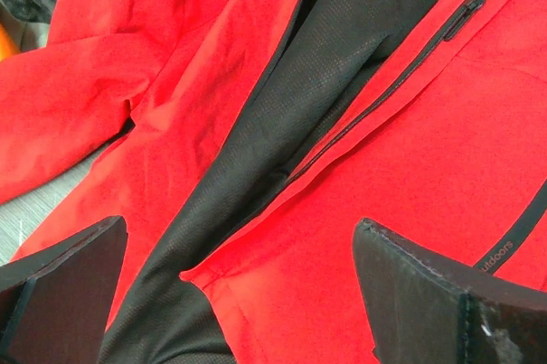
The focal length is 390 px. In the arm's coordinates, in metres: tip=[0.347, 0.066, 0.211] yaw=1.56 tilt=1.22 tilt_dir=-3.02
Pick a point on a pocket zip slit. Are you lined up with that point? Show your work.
Pocket zip slit: at (531, 214)
Where the gripper would land if lowered vertically: (314, 266)
Offset right in the picture ≈ 0.146 m
Offset up in the picture ≈ 0.026 m
Picture right, in the arm's axes = (cos(yaw), sin(yaw)) = (cos(1.56), sin(1.56)) = (0.011, 1.000)
Picture up, in the arm's axes = (-sin(yaw), cos(yaw)) = (-1.000, 0.011)
Move = offset right * picture right + offset up * picture up = 0.146 * (0.011, 1.000) + 0.026 * (-1.000, 0.011) = (-0.024, 0.146) m
New position = tip + move = (0.347, 0.066) + (-0.024, 0.146) = (0.323, 0.212) m
Distance to move = sqrt((-0.024)^2 + 0.146^2) = 0.148 m
Lined up (within 0.02 m)? 0.148 >= 0.02, so no
